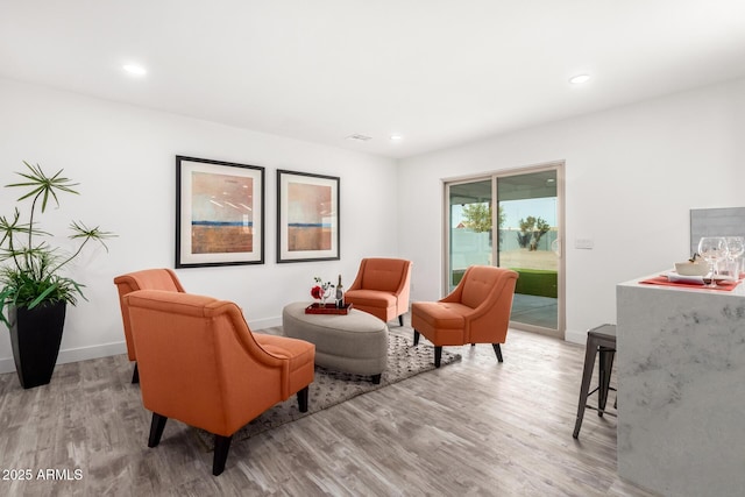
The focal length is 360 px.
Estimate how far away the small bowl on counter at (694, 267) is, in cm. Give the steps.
Edge pixels: (674, 268), (709, 267)
Real size ≈ 17.9 cm
Size in pixels = sqrt((709 - 674)^2 + (268 - 267)^2) = 35 px
Distance from the camera = focal length * real size / size in pixels = 360 * 17.9 / 35 = 184.1 cm
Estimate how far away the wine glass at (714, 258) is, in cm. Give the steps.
Edge pixels: (711, 236), (711, 283)
Real size ≈ 24.4 cm
Size in pixels = 283 - 236 = 47 px
Distance from the camera = focal length * real size / size in pixels = 360 * 24.4 / 47 = 186.9 cm
